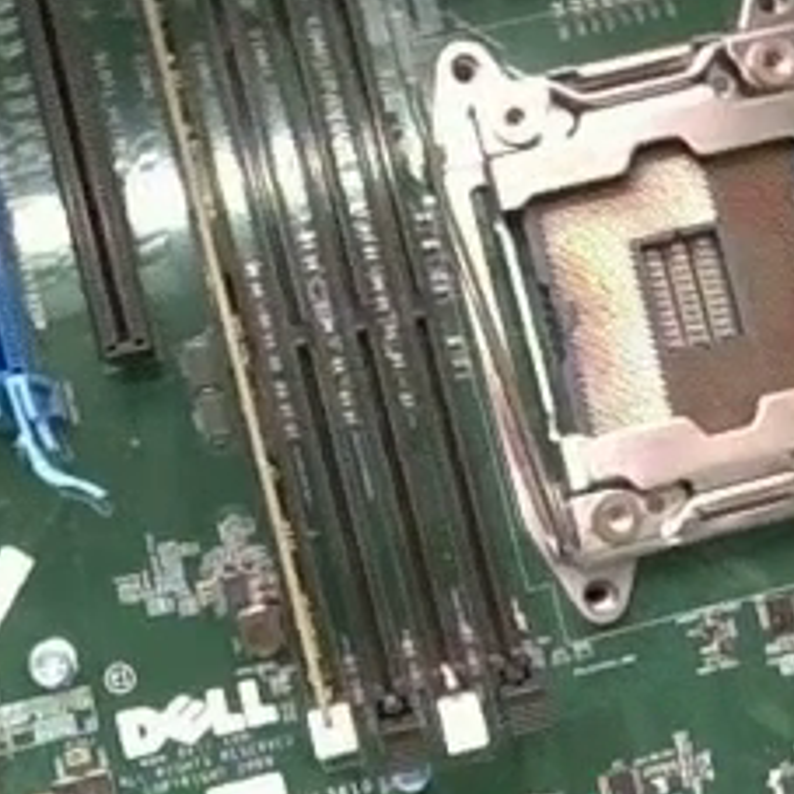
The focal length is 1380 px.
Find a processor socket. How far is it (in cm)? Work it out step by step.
Location: (669, 218)
Edges: (627, 62), (749, 526)
Apparent size = sqrt((749 - 627)^2 + (526 - 62)^2) = 480 px
Real size ≈ 8.3 cm
Depth = focal length * real size / apparent size = 1380 * 8.3 / 480 = 23.9 cm
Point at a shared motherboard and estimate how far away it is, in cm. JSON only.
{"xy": [397, 288], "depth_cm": 23.5}
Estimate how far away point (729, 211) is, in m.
0.240
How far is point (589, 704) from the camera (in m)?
0.239
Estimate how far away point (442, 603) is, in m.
0.233
